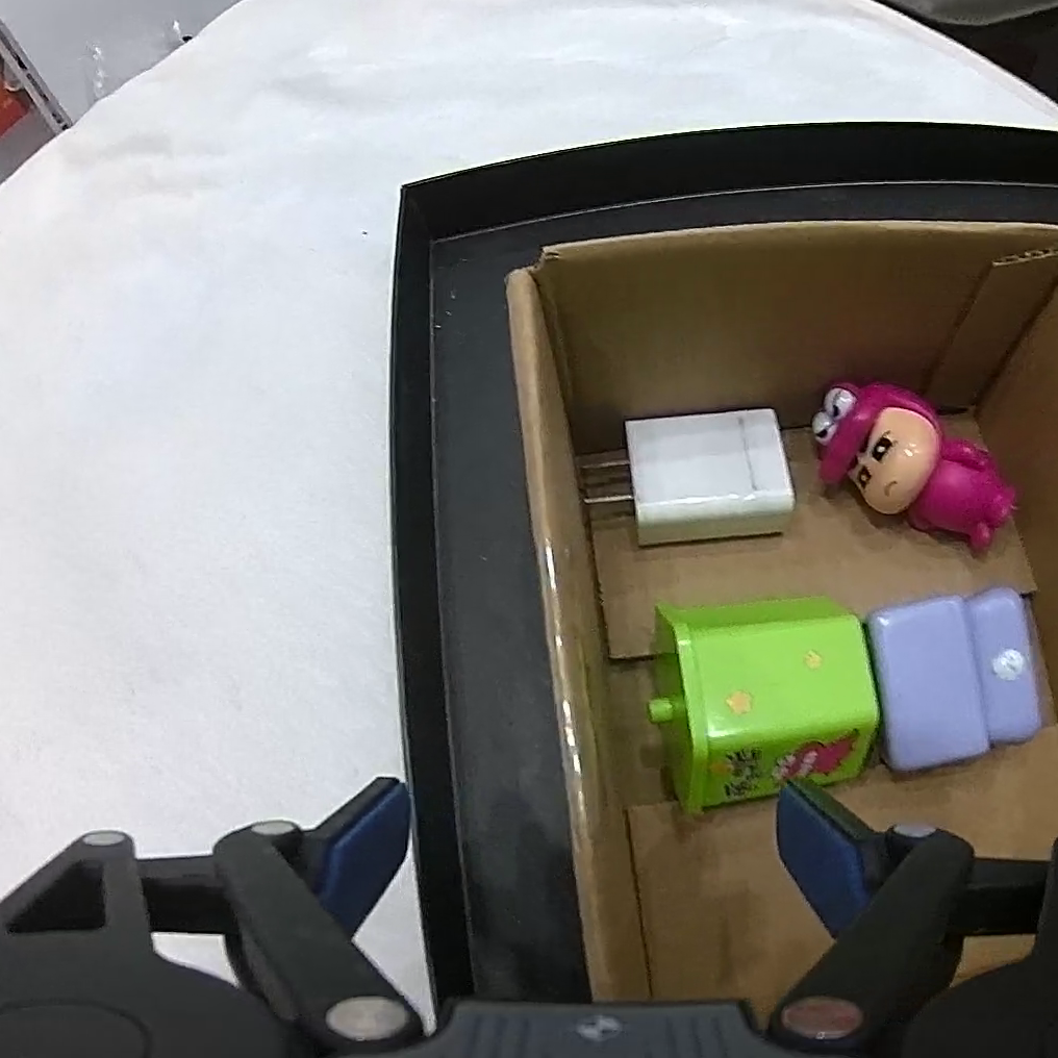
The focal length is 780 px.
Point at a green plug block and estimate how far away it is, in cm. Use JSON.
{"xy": [762, 700], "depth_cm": 17.4}
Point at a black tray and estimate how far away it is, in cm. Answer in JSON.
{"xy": [485, 835], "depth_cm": 22.0}
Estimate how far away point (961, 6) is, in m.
0.362
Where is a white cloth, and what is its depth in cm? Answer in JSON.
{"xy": [80, 526], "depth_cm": 27.5}
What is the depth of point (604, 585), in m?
0.228
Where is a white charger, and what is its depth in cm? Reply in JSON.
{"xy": [705, 474], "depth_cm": 21.5}
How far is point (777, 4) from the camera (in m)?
0.326
